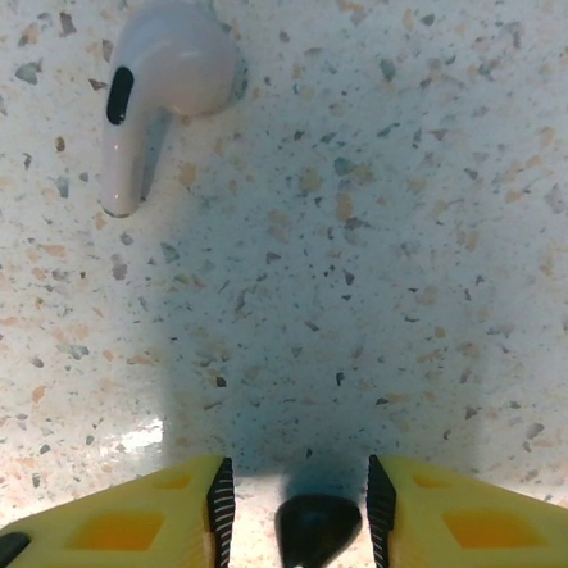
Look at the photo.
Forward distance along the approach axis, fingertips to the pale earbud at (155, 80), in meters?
0.006m ahead.
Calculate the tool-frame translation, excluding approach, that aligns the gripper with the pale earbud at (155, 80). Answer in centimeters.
Move 2.0cm left and 6.8cm up.
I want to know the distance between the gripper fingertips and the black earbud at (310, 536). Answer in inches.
Close to 0.4in.
